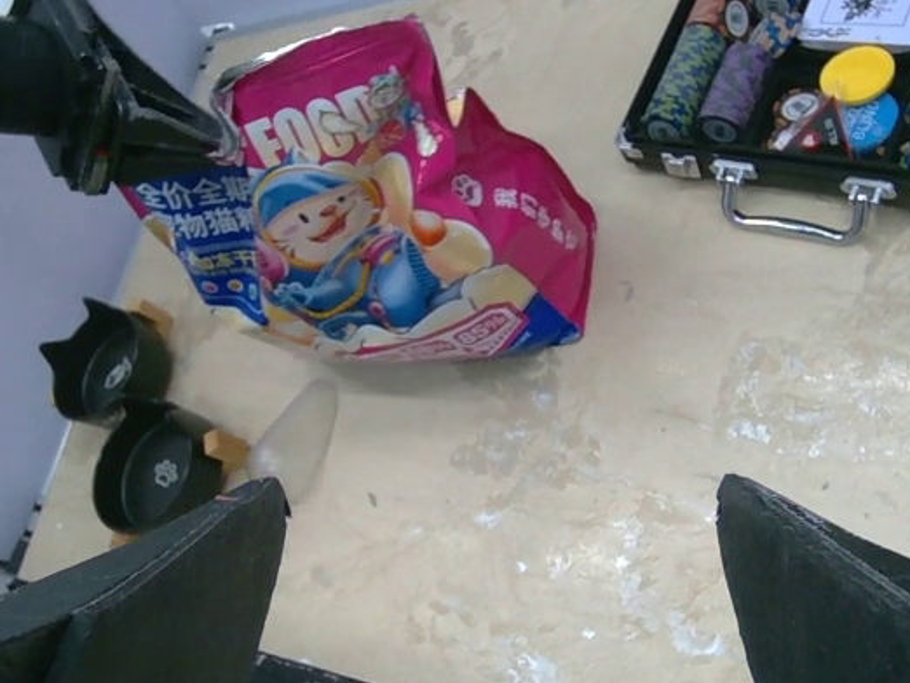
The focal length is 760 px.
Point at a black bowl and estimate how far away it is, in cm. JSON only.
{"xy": [110, 363], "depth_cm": 79.7}
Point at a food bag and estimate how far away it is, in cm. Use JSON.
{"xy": [387, 234], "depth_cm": 49.1}
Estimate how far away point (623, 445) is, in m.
0.557
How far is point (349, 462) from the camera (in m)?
0.660
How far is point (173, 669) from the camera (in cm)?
9.9
